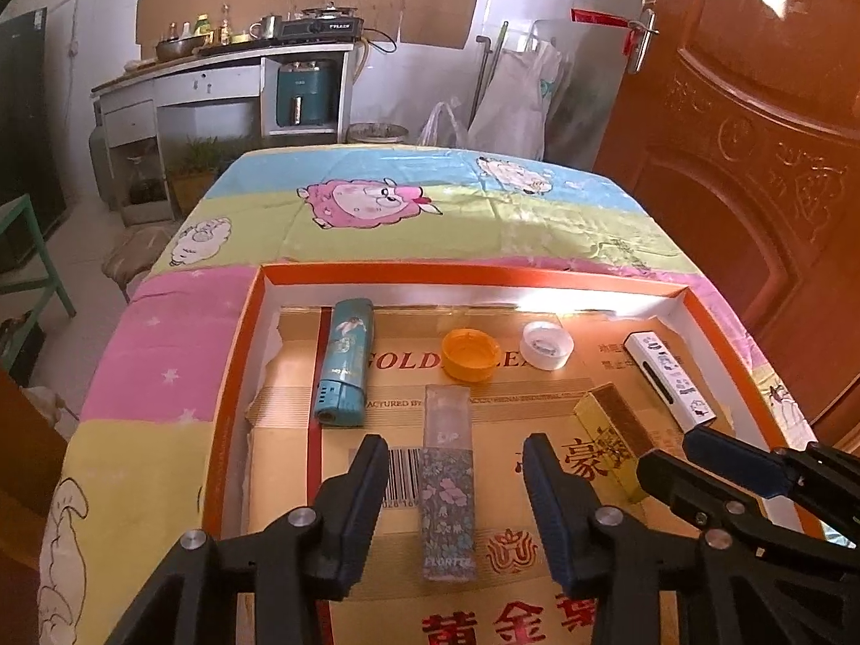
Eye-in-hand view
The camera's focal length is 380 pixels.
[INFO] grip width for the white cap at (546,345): 1.2 inches
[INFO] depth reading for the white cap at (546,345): 8.2 inches
